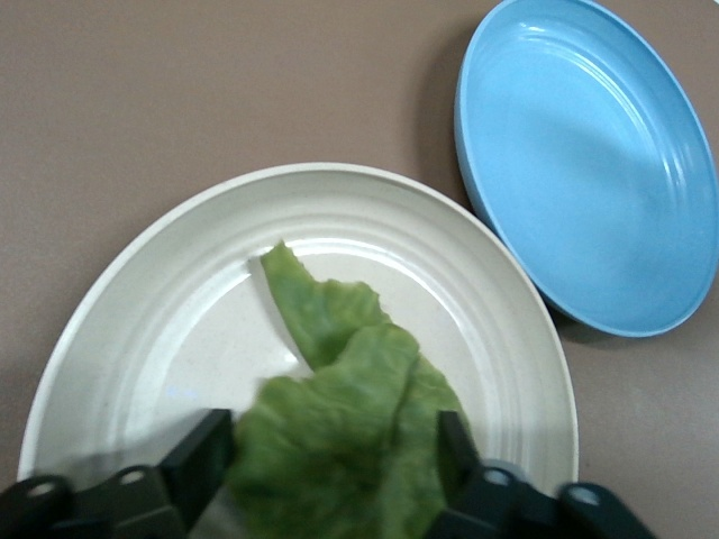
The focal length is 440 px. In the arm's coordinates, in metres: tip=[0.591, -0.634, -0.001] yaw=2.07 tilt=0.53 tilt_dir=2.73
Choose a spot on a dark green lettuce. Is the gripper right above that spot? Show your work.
Dark green lettuce: pixel (349, 387)
Where the gripper would land: (335, 438)
Gap right in the image ≈ -0.001 m
Gap up in the image ≈ 0.019 m
Image right, in the arm's axes = (cos(yaw), sin(yaw)) = (cos(2.07), sin(2.07)) = (-0.479, 0.878)
Image up, in the arm's axes = (-sin(yaw), cos(yaw)) = (-0.878, -0.479)
Move = gap right × image right + gap up × image up = -0.001 × (-0.479, 0.878) + 0.019 × (-0.878, -0.479) = (-0.016, -0.010) m
Goal = tip + move = (0.591, -0.634) + (-0.016, -0.010) = (0.575, -0.644) m
Distance to move = √((-0.016)² + (-0.010)²) = 0.019 m
Lined up (within 0.02 m)? 0.019 < 0.02, so yes
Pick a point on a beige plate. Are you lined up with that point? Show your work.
Beige plate: pixel (170, 304)
Where the gripper would land: (335, 438)
Gap right in the image ≈ -0.061 m
Gap up in the image ≈ 0.048 m
Image right, in the arm's axes = (cos(yaw), sin(yaw)) = (cos(2.07), sin(2.07)) = (-0.479, 0.878)
Image up, in the arm's axes = (-sin(yaw), cos(yaw)) = (-0.878, -0.479)
Move = gap right × image right + gap up × image up = -0.061 × (-0.479, 0.878) + 0.048 × (-0.878, -0.479) = (-0.013, -0.077) m
Goal = tip + move = (0.591, -0.634) + (-0.013, -0.077) = (0.578, -0.711) m
Distance to move = √((-0.013)² + (-0.077)²) = 0.078 m
Lined up (within 0.02 m)? 0.078 ≥ 0.02, so no
